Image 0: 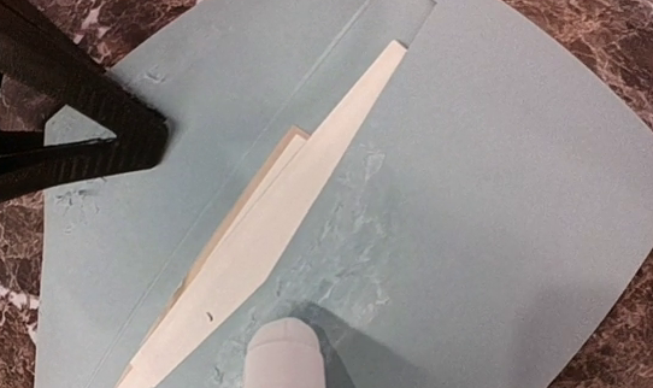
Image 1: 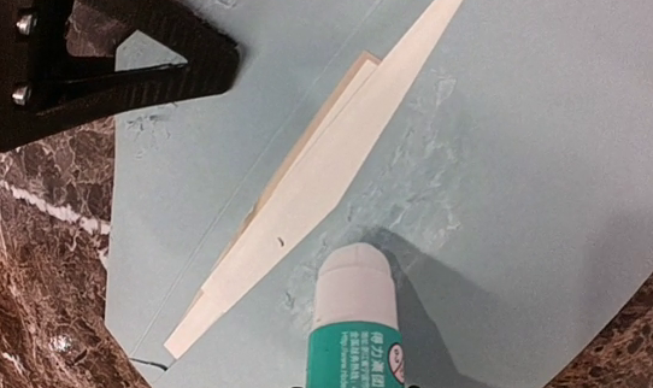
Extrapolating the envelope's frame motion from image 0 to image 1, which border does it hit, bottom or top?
top
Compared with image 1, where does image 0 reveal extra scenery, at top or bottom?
top
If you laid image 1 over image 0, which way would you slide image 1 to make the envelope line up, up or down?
down
